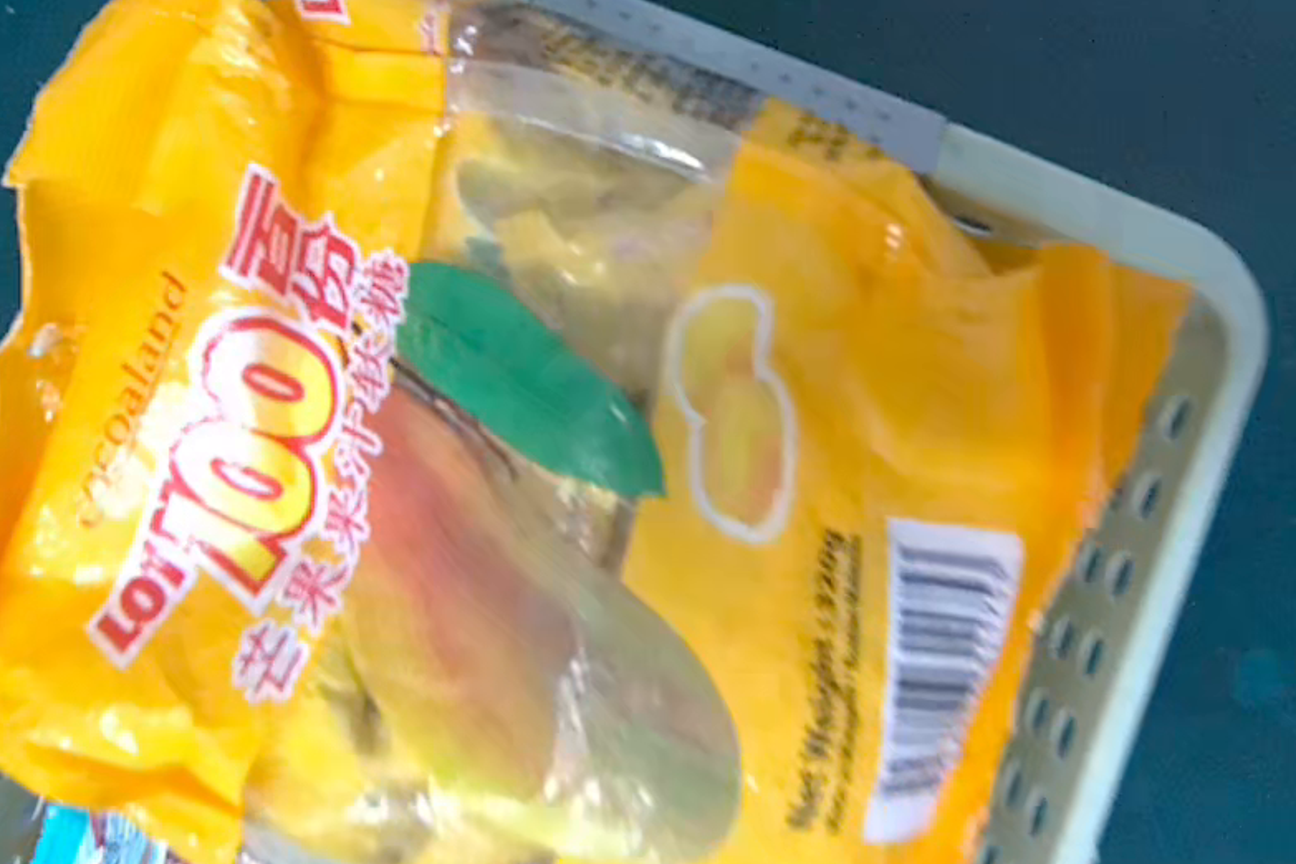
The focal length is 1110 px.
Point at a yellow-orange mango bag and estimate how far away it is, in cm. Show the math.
Position in the image: (547, 467)
Edges: (22, 308), (1013, 683)
Apparent size = sqrt((1013 - 22)^2 + (683 - 308)^2) = 1060 px
Actual size: about 17.2 cm
Depth = focal length * actual size / apparent size = 1110 * 17.2 / 1060 = 18.0 cm
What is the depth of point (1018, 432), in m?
0.17
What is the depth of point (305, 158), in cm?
18.0
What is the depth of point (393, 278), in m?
0.17
